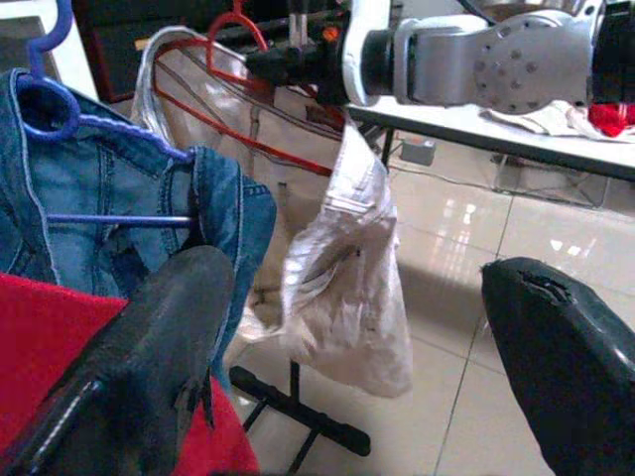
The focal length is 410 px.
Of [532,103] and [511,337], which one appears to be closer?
[511,337]

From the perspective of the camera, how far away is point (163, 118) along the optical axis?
15.67 inches

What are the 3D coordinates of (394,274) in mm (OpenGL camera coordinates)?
(75, -38, -412)

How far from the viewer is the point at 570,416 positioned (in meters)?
0.069

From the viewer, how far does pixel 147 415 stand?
6.3cm

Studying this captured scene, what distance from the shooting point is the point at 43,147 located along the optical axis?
0.835ft

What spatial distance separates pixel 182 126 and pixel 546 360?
39.3cm

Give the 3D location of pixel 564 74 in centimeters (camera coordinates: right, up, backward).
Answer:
(14.1, 9.4, -23.3)

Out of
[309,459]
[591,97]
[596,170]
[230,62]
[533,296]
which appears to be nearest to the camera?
[533,296]

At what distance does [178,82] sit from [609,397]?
0.409 m

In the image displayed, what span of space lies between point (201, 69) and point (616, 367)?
0.391 metres

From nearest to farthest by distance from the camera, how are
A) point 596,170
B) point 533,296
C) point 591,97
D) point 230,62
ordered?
point 533,296 → point 591,97 → point 230,62 → point 596,170

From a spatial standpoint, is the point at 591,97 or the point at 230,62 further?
the point at 230,62

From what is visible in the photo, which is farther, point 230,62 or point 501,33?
point 230,62

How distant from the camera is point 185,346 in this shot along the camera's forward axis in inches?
2.88

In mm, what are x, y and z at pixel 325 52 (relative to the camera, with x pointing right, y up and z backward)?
(4, 138, -301)

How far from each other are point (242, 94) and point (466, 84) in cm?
20.1

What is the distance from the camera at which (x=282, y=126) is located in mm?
371

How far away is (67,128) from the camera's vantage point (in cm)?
25.4

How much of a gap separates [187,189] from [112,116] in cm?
7.2

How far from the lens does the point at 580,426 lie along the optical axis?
0.066 meters

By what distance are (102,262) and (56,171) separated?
66 mm

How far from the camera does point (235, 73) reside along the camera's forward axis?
0.367m
